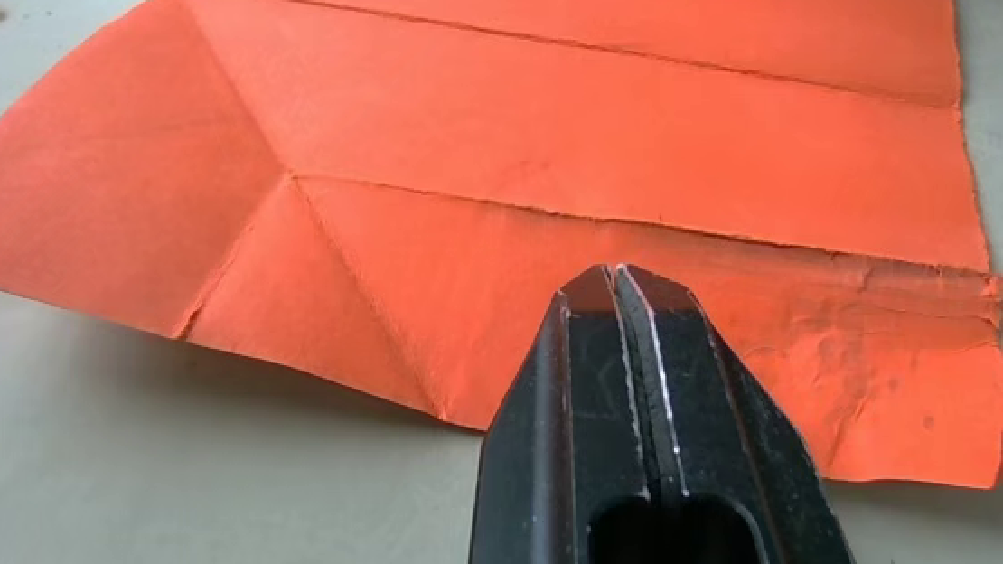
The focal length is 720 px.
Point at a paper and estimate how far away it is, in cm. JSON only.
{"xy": [579, 85], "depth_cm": 12.3}
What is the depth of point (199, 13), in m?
0.126
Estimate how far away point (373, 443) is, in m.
0.086
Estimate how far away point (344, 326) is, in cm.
9.4
